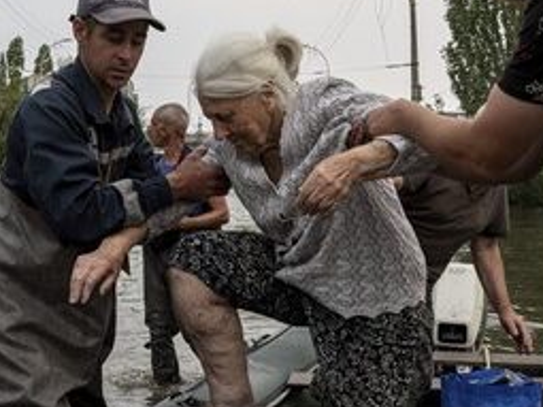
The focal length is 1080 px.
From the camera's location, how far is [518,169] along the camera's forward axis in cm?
261

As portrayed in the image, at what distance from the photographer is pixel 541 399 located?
406 cm

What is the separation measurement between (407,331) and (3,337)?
49.4 inches

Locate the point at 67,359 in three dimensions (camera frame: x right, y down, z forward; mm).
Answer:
(-661, 503, 3480)

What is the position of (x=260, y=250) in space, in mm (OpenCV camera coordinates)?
(-35, 152, 3504)

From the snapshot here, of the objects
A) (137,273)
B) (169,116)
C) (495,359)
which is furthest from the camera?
(137,273)

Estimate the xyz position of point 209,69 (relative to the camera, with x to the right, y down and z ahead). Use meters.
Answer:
(-0.19, -0.40, 3.26)

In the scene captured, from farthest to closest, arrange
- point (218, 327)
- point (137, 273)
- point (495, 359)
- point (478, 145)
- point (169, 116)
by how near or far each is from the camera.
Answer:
point (137, 273) → point (169, 116) → point (495, 359) → point (218, 327) → point (478, 145)

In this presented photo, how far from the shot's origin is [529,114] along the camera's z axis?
2363mm

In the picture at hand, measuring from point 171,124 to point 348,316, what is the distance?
15.0ft

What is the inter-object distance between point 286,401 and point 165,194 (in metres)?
1.57

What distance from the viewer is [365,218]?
3.35 metres

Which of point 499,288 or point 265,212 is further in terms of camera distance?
point 499,288

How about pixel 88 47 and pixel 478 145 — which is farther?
pixel 88 47

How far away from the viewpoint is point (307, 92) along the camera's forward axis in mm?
3230

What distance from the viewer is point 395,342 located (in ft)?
11.1

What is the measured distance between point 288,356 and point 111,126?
203 centimetres

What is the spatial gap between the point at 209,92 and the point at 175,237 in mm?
859

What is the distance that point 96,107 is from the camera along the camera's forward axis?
3567mm

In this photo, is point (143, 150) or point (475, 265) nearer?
point (143, 150)

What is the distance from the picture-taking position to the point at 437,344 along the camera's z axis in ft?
18.3

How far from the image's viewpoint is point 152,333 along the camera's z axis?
807 centimetres

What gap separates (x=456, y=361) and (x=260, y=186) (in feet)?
5.64
